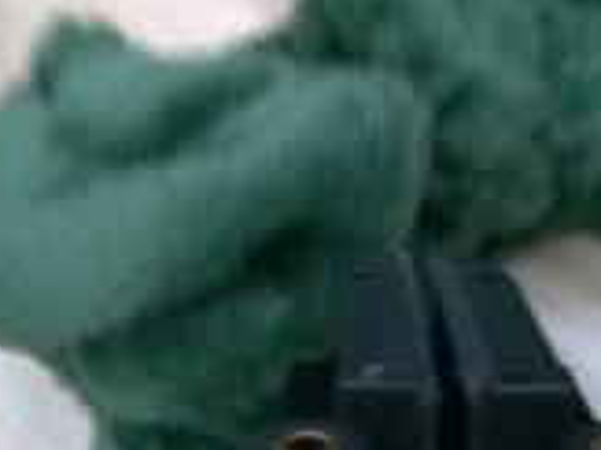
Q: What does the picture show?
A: A close-up of a crumpled, fuzzy green item on a pale surface, with black gripper jaws at the lower right.
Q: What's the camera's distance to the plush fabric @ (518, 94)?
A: 0.145 m
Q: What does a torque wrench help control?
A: How tightly a bolt is fastened
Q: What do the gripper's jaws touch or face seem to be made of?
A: Soft, fuzzy fabric
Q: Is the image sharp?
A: No, it's blurry
